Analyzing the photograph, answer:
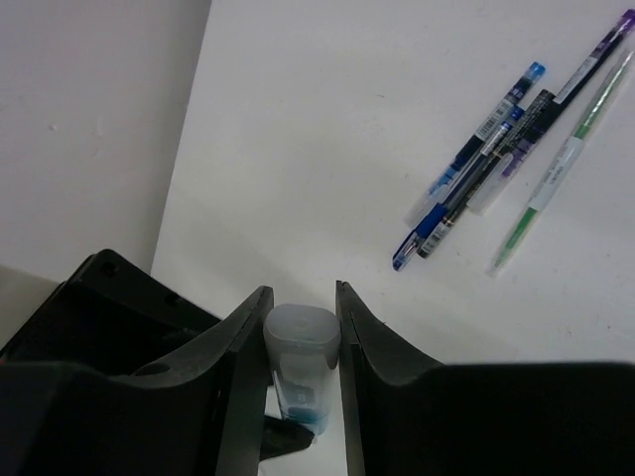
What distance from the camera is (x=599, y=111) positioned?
0.23 meters

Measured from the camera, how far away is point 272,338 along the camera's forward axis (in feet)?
0.36

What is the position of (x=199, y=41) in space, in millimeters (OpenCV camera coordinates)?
(-204, -342, 665)

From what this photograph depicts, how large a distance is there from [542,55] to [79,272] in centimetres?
30.2

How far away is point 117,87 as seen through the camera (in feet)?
2.00

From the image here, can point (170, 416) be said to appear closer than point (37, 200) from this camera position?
Yes

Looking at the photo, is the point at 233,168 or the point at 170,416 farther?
the point at 233,168

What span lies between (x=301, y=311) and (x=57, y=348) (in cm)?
12.1

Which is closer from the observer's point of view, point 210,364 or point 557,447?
point 557,447

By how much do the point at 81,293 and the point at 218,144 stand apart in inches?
16.29

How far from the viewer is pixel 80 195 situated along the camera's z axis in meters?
0.63

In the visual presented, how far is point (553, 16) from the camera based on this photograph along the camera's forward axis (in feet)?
0.83

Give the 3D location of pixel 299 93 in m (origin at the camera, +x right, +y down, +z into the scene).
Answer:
(-0.023, -0.163, 0.435)

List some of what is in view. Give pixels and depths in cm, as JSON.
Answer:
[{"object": "blue pen", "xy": [300, 342], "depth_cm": 10.9}]

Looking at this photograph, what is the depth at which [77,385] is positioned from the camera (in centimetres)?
3.4

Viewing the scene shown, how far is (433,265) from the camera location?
0.31 meters

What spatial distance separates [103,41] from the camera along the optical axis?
57.7 cm

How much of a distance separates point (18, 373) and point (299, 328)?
8.2 centimetres
